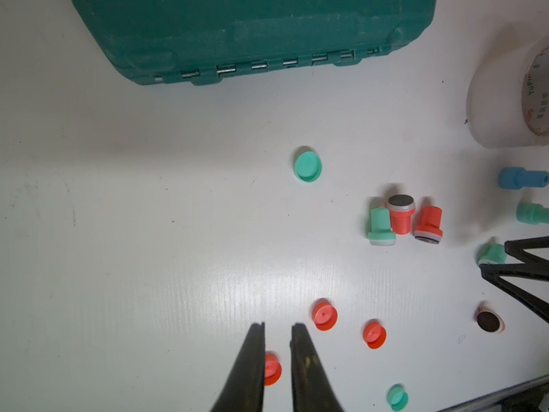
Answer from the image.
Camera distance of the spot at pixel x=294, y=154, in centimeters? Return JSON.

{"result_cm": 21.5}

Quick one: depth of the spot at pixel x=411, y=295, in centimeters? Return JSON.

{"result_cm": 27.3}

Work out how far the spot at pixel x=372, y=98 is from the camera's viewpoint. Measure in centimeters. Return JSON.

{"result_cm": 22.7}

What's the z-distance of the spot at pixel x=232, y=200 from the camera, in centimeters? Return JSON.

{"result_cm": 20.6}

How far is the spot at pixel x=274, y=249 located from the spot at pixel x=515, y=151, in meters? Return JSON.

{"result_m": 0.331}

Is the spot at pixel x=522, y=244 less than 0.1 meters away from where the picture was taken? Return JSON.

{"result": false}

